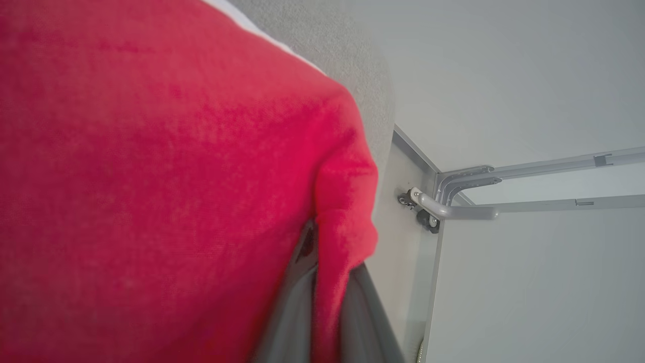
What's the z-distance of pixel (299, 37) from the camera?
19.4 cm
